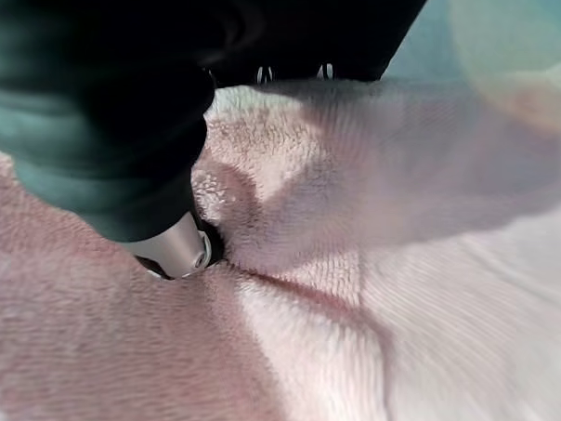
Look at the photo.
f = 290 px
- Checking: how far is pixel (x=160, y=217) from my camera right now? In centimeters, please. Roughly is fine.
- approx. 8 cm
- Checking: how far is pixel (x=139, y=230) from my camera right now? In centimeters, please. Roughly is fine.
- approx. 7 cm
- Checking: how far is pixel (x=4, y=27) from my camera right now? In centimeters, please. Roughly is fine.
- approx. 4 cm
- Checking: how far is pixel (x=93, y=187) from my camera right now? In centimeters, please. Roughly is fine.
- approx. 6 cm
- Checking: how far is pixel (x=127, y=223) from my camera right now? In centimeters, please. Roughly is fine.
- approx. 7 cm
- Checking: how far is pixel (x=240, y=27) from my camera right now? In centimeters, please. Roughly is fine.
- approx. 7 cm
